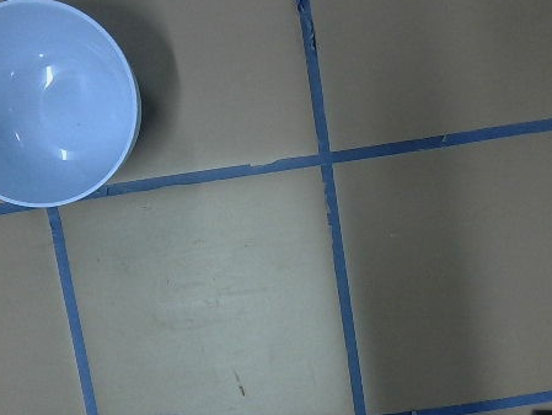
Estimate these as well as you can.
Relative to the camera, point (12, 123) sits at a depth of 19.0 inches.
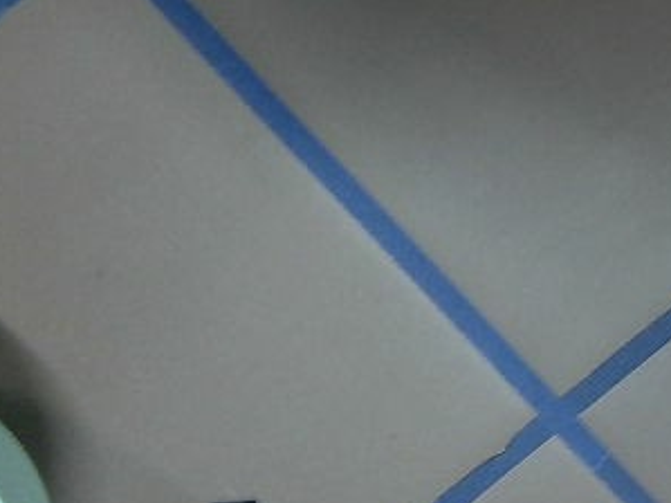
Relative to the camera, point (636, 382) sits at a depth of 14.6 inches.
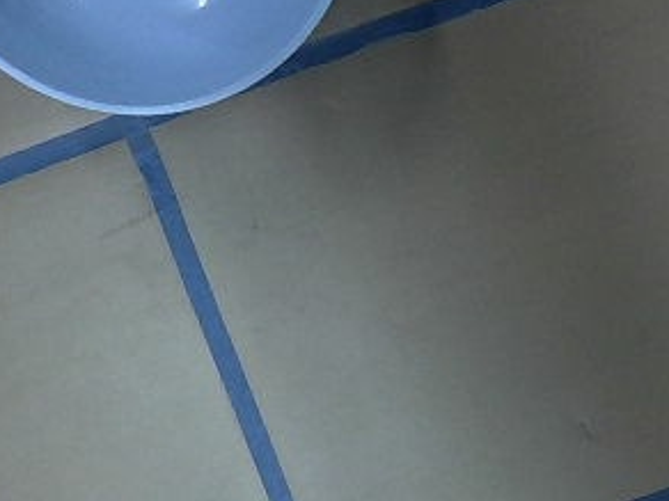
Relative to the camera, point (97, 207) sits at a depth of 17.4 inches.
